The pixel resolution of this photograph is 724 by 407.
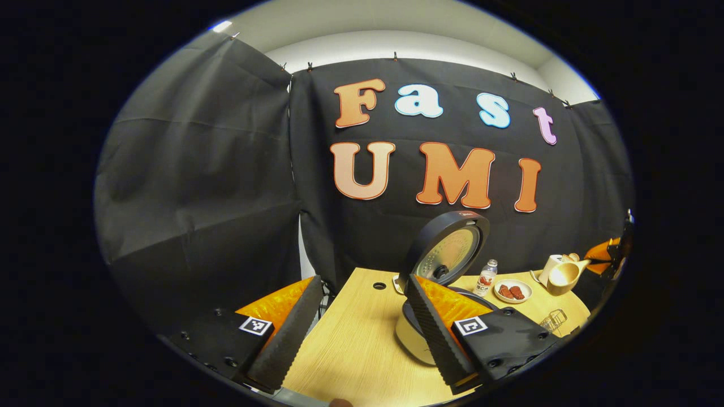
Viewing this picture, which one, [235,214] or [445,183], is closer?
[235,214]

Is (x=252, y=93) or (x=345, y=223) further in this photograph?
(x=345, y=223)

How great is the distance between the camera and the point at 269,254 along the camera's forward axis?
725 millimetres

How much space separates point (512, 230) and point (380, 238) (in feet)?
2.248

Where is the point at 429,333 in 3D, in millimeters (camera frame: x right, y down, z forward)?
(41, 87, 78)

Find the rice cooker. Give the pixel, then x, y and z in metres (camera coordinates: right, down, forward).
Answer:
(413, 338), at (0.120, 0.343, 0.295)

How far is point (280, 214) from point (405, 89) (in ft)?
3.065

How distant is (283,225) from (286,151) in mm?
436

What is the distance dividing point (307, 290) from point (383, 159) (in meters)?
0.766

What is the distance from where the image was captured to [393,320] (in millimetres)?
476

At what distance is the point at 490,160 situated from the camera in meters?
0.646

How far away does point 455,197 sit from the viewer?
0.724 metres

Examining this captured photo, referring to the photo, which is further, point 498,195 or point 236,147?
point 498,195

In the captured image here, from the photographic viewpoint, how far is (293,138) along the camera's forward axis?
0.876 m

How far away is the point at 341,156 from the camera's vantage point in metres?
0.862

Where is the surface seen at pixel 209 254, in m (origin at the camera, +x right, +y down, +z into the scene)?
(-0.494, 0.177, 0.414)

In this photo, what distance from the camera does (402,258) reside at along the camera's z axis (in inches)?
34.15

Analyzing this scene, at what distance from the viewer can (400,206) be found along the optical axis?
0.819 m
